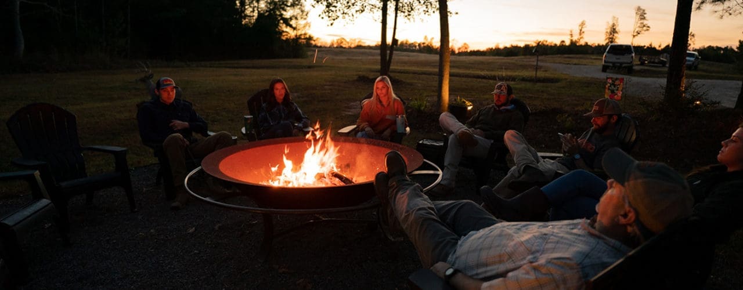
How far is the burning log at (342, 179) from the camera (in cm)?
340.4
